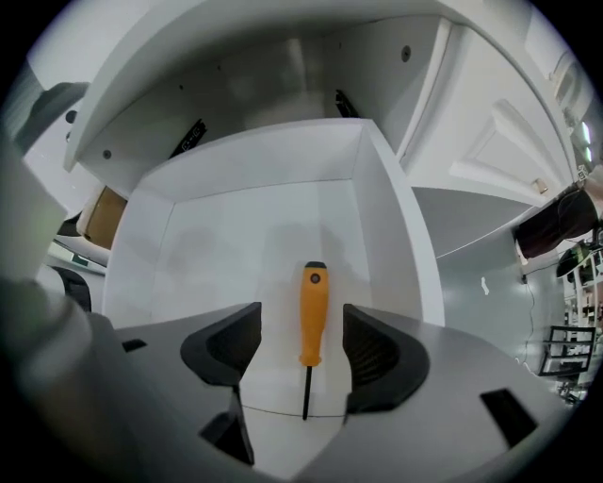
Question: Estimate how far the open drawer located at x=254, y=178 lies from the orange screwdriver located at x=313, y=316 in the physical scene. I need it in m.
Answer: Just about 0.174 metres.

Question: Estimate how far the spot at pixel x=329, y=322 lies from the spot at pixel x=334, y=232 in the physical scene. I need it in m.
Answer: Just about 0.097 metres.

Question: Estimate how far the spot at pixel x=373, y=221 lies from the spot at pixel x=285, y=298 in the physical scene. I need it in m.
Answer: Just about 0.119 metres.

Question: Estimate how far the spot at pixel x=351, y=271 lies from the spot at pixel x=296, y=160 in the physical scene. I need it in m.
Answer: Just about 0.138 metres.

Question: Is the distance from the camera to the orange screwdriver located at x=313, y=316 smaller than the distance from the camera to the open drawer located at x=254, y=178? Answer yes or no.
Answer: Yes

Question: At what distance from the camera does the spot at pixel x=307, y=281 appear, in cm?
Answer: 12.4 centimetres from the camera.

